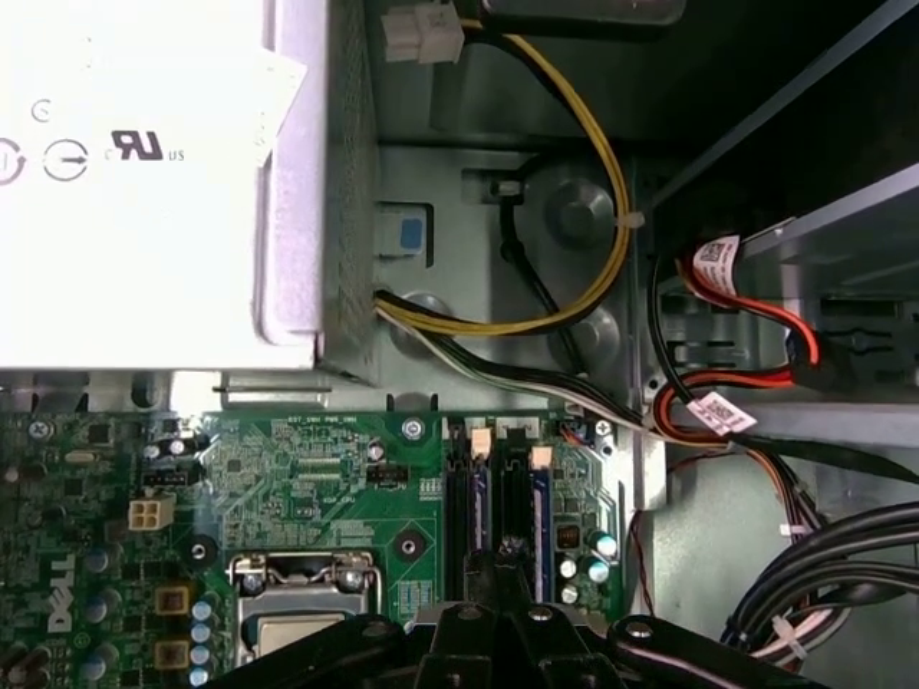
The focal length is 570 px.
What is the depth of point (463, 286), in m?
0.23
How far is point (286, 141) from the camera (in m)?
0.07
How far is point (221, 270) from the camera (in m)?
0.07
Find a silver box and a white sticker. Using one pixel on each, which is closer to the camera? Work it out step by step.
Silver box: at (206, 259), depth ≈ 7.3 cm
White sticker: at (712, 261), depth ≈ 17.0 cm
Compare the depths: 7.3 < 17.0
Answer: silver box
